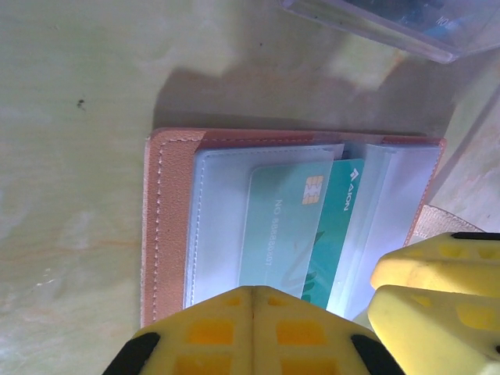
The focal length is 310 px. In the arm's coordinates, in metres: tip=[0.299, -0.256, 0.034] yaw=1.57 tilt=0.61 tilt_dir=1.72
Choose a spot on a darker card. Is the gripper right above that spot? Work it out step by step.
Darker card: pixel (335, 234)
Going straight down, the gripper lands at: (234, 263)
Offset right in the image ≈ 0.048 m
Offset up in the image ≈ -0.004 m
Image right, in the arm's axes = (cos(yaw), sin(yaw)) = (cos(1.57), sin(1.57)) = (0.001, 1.000)
Image up, in the arm's axes = (-sin(yaw), cos(yaw)) = (-1.000, 0.001)
Move = offset right × image right + offset up × image up = 0.048 × (0.001, 1.000) + (-0.004) × (-1.000, 0.001) = (0.004, 0.048) m
Target = tip + move = (0.299, -0.256) + (0.004, 0.048) = (0.303, -0.208) m
Distance to move = √(0.004² + 0.048²) = 0.048 m
Lined up (within 0.02 m)? 0.048 ≥ 0.02, so no
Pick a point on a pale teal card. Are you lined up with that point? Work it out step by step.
Pale teal card: pixel (282, 227)
Going straight down, the gripper lands at: (234, 263)
Offset right in the image ≈ 0.019 m
Offset up in the image ≈ 0.009 m
Image right, in the arm's axes = (cos(yaw), sin(yaw)) = (cos(1.57), sin(1.57)) = (0.001, 1.000)
Image up, in the arm's axes = (-sin(yaw), cos(yaw)) = (-1.000, 0.001)
Move = offset right × image right + offset up × image up = 0.019 × (0.001, 1.000) + 0.009 × (-1.000, 0.001) = (-0.009, 0.019) m
Target = tip + move = (0.299, -0.256) + (-0.009, 0.019) = (0.290, -0.237) m
Distance to move = √((-0.009)² + 0.019²) = 0.021 m
Lined up (within 0.02 m)? 0.021 ≥ 0.02, so no
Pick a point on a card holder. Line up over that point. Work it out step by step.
Card holder: pixel (169, 227)
Going straight down, the gripper lands at: (234, 263)
Offset right in the image ≈ -0.019 m
Offset up in the image ≈ 0.018 m
Image right, in the arm's axes = (cos(yaw), sin(yaw)) = (cos(1.57), sin(1.57)) = (0.001, 1.000)
Image up, in the arm's axes = (-sin(yaw), cos(yaw)) = (-1.000, 0.001)
Move = offset right × image right + offset up × image up = -0.019 × (0.001, 1.000) + 0.018 × (-1.000, 0.001) = (-0.018, -0.019) m
Target = tip + move = (0.299, -0.256) + (-0.018, -0.019) = (0.281, -0.275) m
Distance to move = √((-0.018)² + (-0.019)²) = 0.026 m
Lined up already (within 0.02 m)? 0.026 ≥ 0.02, so no
